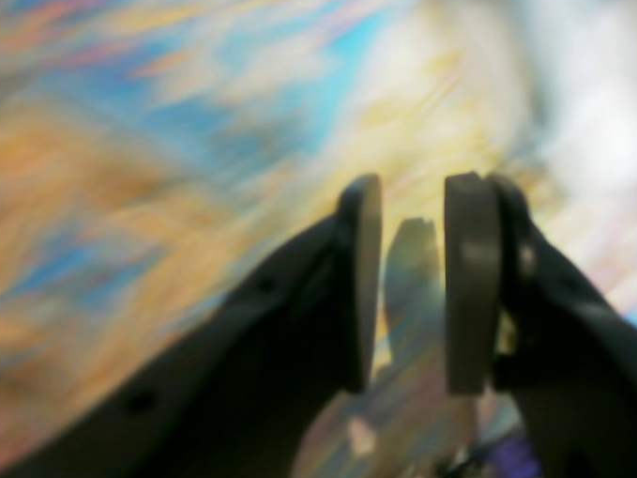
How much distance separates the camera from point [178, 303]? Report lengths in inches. Around 6.1 in.
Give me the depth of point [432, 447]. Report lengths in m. Around 0.160 m.
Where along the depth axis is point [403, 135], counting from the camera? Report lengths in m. Around 0.156 m.
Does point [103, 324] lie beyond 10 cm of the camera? Yes.
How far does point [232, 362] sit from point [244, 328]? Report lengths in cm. Around 0.7 cm.
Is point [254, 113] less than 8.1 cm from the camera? No.
